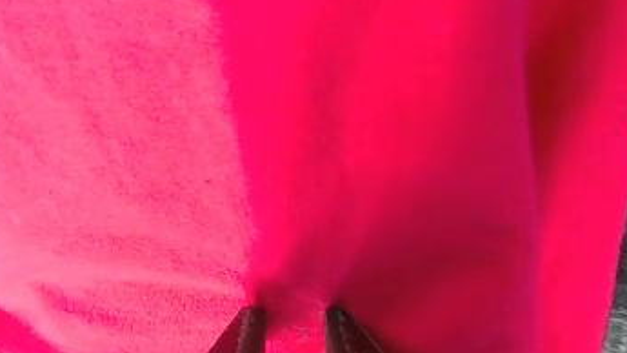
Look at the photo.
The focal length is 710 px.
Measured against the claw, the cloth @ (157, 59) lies left.
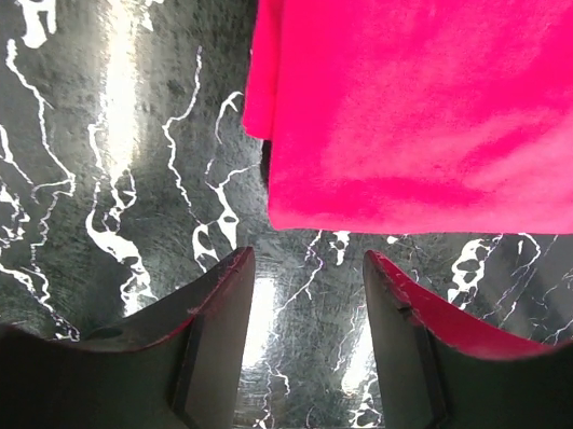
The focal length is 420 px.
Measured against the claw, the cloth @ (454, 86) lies right.
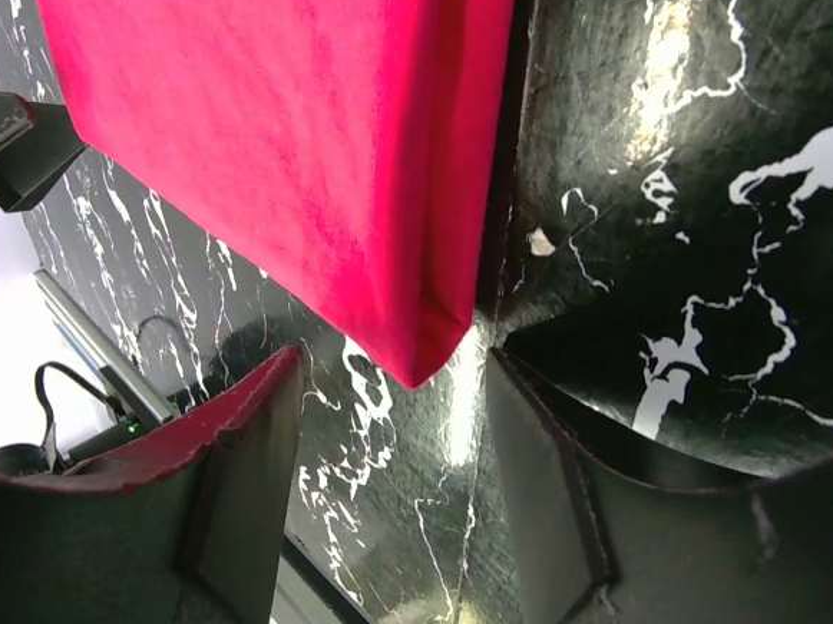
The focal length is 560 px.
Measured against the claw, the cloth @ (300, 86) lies left.
